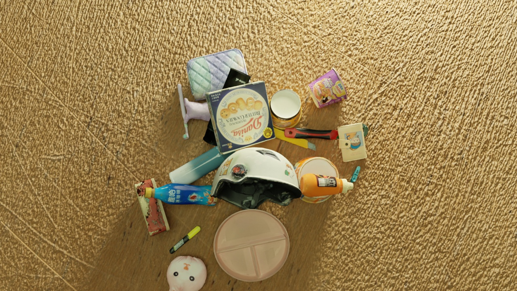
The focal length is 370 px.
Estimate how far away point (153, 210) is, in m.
1.100
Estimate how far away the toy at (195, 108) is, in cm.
120.4
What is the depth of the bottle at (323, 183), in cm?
104.7
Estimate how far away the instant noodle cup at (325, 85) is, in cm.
118.1
